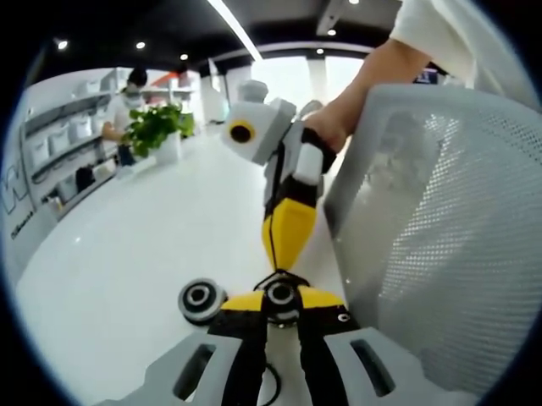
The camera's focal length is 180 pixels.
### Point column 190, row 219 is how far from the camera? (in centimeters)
26.3cm

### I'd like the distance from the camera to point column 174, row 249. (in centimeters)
20.2cm

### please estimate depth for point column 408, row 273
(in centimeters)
12.1cm

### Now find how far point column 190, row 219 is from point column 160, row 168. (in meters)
0.555m

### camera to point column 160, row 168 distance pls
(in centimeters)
64.2cm

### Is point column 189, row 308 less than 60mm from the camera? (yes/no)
No

